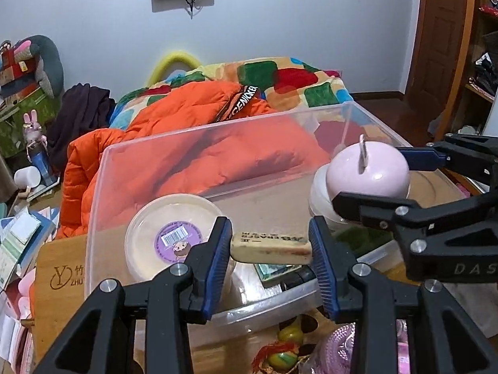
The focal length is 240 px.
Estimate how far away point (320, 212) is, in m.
0.21
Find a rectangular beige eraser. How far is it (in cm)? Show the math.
Location: (248, 248)
Edges: (270, 264), (272, 233)
Size in the image = √((272 − 270)² + (264 − 233)²) = 31 px
Actual size ≈ 1.5 cm
Distance = focal length × actual size / size in the image = 240 × 1.5 / 31 = 11.6 cm
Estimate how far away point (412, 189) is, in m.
0.27
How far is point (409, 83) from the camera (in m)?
2.14
